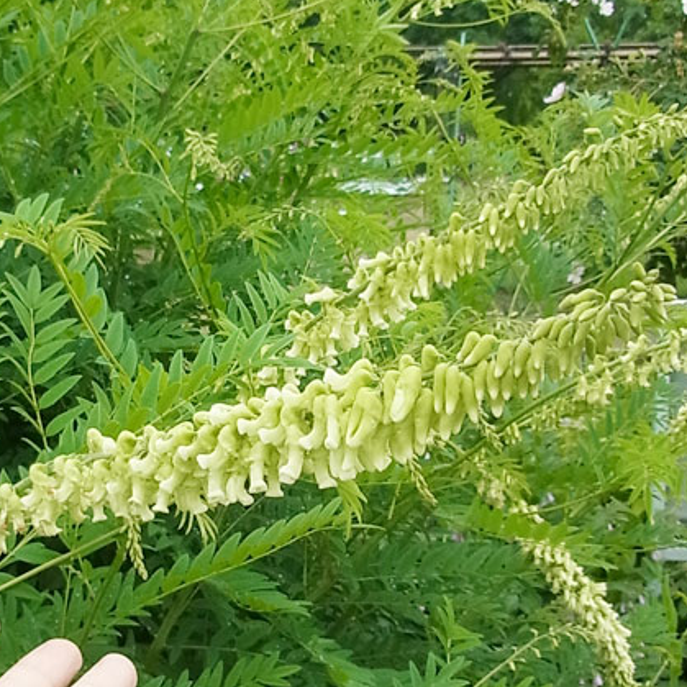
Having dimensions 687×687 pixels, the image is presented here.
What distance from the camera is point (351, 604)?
4.12 ft

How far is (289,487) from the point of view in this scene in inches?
45.0

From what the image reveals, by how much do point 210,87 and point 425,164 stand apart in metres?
0.41

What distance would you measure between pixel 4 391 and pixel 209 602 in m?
0.34

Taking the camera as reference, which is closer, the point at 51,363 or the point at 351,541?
the point at 51,363

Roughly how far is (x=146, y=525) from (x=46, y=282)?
331 mm

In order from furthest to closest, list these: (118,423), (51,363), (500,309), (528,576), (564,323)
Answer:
(500,309)
(528,576)
(51,363)
(118,423)
(564,323)

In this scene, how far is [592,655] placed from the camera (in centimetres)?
155

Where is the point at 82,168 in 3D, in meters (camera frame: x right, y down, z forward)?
(-0.33, -0.22, 1.30)

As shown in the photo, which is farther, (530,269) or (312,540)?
(530,269)

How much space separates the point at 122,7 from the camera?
1.21m

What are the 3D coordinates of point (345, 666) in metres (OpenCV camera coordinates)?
(0.00, 0.32, 1.03)

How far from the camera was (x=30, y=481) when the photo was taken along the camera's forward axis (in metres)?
0.66

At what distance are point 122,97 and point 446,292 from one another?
20.4 inches

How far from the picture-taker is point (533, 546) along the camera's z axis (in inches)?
44.9

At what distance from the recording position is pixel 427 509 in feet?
4.15

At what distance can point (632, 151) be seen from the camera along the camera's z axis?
3.54 ft

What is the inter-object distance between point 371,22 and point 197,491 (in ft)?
3.36

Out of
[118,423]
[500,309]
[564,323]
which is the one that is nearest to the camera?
[564,323]

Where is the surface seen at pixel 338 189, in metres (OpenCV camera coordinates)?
(-0.01, -0.22, 1.44)

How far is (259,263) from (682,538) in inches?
36.8

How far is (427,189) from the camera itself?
1.60 meters

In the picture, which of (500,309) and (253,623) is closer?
(253,623)
